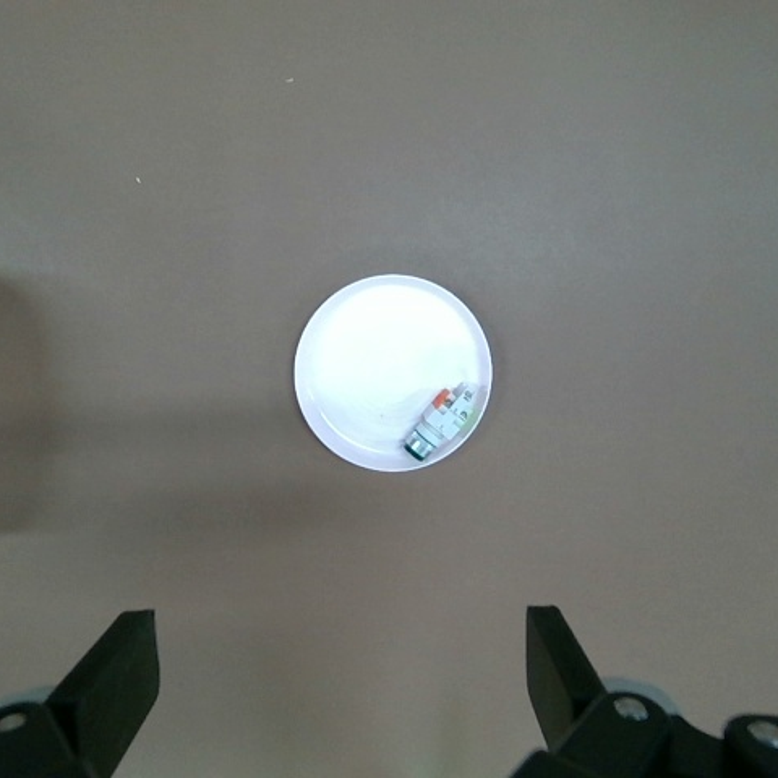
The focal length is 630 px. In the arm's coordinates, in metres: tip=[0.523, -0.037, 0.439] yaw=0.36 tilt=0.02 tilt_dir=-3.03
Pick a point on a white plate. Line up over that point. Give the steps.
White plate: pixel (391, 341)
Going straight down, the gripper lands at: (374, 402)
Offset right in the image: about 0.017 m
Offset up in the image: about 0.059 m
Image right, in the arm's axes = (cos(yaw), sin(yaw)) = (cos(0.36), sin(0.36)) = (0.936, 0.352)
Image up, in the arm's axes = (-sin(yaw), cos(yaw)) = (-0.352, 0.936)
Move = offset right * image right + offset up * image up = 0.017 * (0.936, 0.352) + 0.059 * (-0.352, 0.936) = (-0.005, 0.061) m
Goal = tip + move = (0.523, -0.037) + (-0.005, 0.061) = (0.518, 0.024) m
Distance to move = sqrt((-0.005)^2 + 0.061^2) = 0.061 m
Lined up before moving (within 0.02 m)? 0.061 >= 0.02, so no
